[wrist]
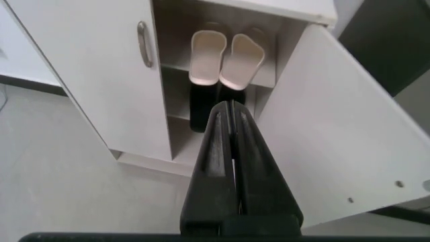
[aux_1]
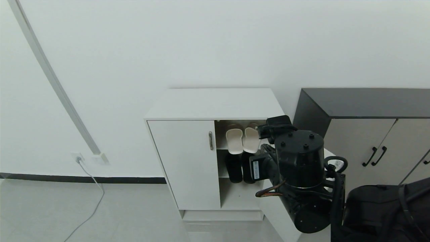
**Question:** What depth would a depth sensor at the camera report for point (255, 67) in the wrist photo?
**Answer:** approximately 54.9 cm

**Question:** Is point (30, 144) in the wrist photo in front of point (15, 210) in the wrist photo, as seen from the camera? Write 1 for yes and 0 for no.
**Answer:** 0

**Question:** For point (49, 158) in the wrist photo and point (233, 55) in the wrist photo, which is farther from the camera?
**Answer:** point (49, 158) in the wrist photo

